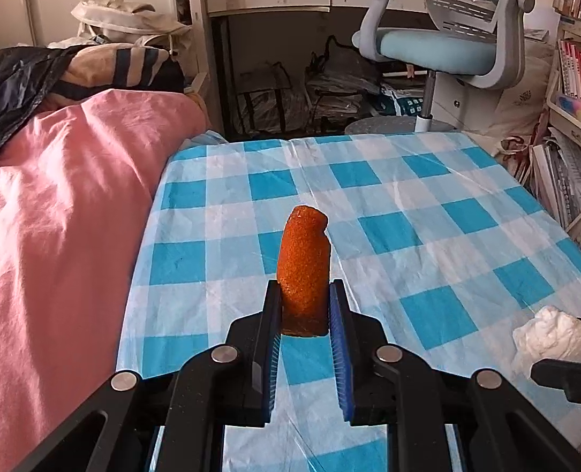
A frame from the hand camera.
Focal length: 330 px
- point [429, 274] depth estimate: 29.2 centimetres
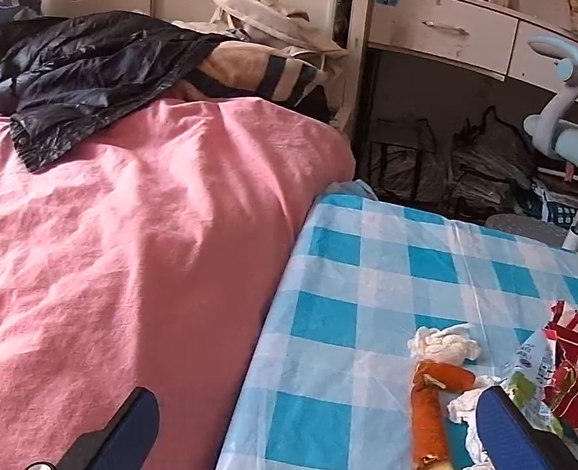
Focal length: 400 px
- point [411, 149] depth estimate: 133.7 centimetres
